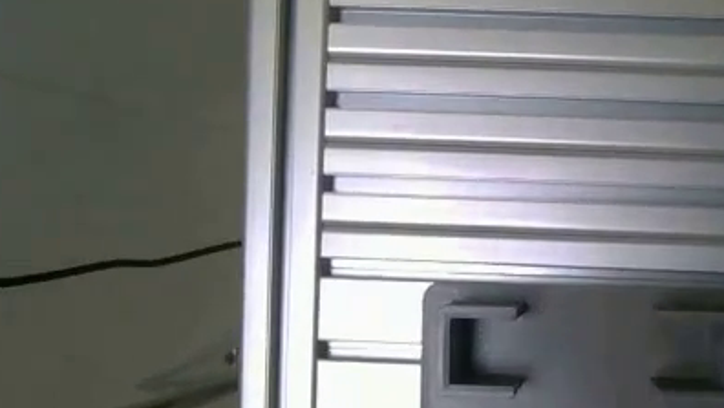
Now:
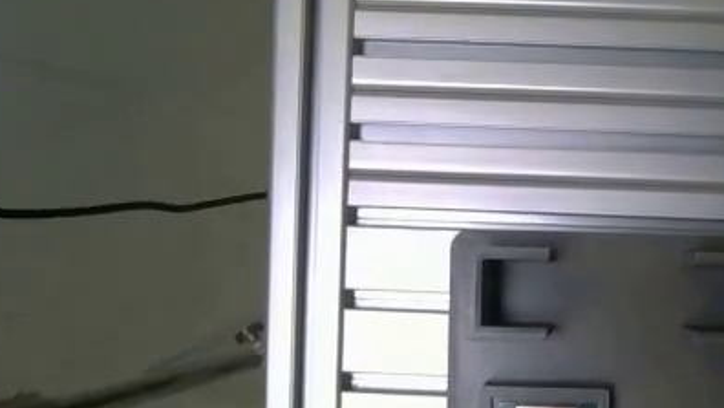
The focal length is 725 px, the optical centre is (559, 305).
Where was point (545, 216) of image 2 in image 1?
[518, 267]
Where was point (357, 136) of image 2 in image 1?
[330, 188]
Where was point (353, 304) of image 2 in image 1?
[327, 354]
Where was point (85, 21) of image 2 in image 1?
[77, 35]
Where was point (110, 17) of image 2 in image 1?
[103, 32]
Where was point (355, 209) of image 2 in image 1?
[329, 260]
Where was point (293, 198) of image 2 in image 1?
[266, 251]
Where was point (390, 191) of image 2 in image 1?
[363, 242]
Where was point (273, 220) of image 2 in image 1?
[247, 272]
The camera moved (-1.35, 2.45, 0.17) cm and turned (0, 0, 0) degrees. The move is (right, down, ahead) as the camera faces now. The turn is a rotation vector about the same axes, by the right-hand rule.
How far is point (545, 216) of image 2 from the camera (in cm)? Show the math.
In image 1: (518, 267)
Lens distortion: small
With the camera's turn undone = (518, 267) rotated by (0, 0, 0) degrees = (518, 267)
Disparity in y = 267 - 216 = 51 px
Pixels from centre = 267 - 305 = -38 px
Depth = (focal length * move down - pixels from centre * move ahead) / disparity = (725 * 2.45 - (-38) * 0.17) / 51 = (1776.25 - (-6.46)) / 51 = 1782.71 / 51 = 35.0 cm
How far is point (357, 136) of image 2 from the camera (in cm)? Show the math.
In image 1: (330, 188)
Lens distortion: small
With the camera's turn undone = (330, 188) rotated by (0, 0, 0) degrees = (330, 188)
Disparity in y = 188 - 136 = 52 px
Pixels from centre = 188 - 305 = -117 px
Depth = (focal length * move down - pixels from centre * move ahead) / disparity = (725 * 2.45 - (-117) * 0.17) / 52 = (1776.25 - (-19.89)) / 52 = 1796.14 / 52 = 34.5 cm
